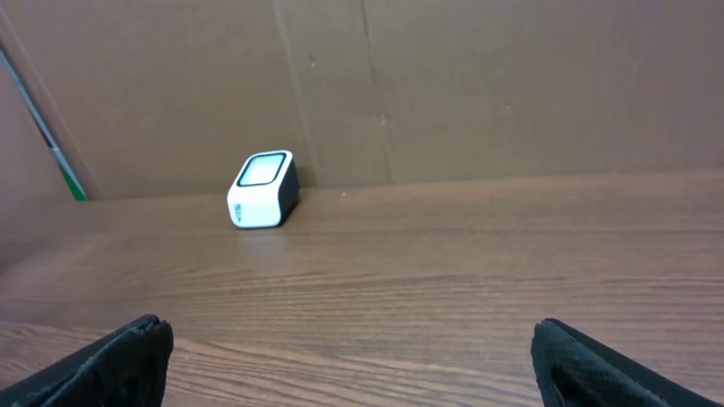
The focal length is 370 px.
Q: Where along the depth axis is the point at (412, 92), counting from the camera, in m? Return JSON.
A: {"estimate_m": 0.575}
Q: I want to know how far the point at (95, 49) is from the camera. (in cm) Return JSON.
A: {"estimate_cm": 72.8}
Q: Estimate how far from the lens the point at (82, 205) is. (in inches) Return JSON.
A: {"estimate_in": 35.0}
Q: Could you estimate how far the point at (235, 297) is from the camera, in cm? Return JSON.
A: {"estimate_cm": 43.3}
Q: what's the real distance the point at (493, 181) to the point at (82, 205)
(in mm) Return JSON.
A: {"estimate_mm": 942}
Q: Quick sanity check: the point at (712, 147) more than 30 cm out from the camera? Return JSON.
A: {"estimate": true}
